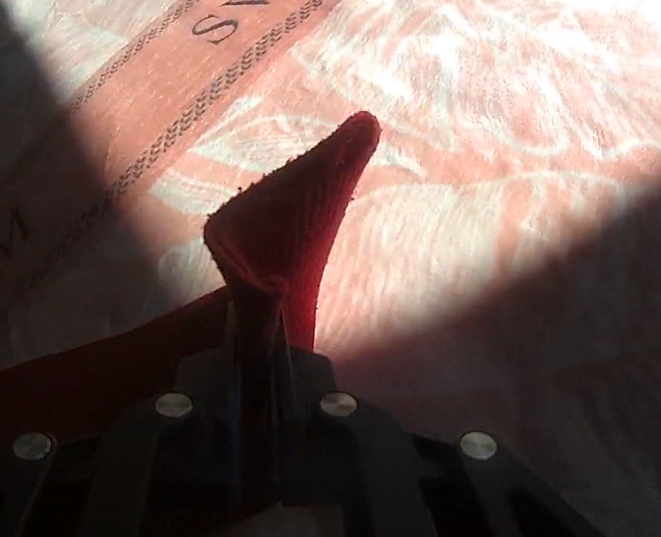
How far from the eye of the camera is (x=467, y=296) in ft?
0.523

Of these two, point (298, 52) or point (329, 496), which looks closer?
point (329, 496)

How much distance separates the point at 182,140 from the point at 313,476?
21.0 centimetres

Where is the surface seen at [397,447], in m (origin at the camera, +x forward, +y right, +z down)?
(0.074, 0.012, 0.031)

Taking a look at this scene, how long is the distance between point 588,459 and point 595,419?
1.3 centimetres

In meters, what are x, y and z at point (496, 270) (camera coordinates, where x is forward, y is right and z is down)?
(0.160, 0.062, 0.002)

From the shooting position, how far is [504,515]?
2.36 inches

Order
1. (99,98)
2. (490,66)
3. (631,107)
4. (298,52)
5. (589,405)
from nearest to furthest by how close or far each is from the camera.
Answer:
(589,405) → (631,107) → (490,66) → (298,52) → (99,98)

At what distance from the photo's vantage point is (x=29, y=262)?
0.751ft

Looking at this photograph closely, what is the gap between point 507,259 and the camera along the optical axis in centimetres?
16.0

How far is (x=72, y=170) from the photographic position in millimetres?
252

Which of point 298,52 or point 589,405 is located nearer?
point 589,405

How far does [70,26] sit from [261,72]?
28.0 cm

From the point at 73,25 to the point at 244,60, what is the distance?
255mm

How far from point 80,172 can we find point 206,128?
9.3 centimetres

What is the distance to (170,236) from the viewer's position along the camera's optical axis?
0.209 m

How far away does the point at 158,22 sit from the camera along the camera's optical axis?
0.297 meters

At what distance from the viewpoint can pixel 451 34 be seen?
0.215 metres

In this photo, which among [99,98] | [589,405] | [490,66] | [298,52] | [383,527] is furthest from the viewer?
[99,98]

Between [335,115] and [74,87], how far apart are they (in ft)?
0.753

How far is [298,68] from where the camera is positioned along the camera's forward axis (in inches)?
9.18

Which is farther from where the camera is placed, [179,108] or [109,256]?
[179,108]

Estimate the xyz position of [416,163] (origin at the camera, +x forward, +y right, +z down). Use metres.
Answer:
(0.187, 0.038, -0.044)
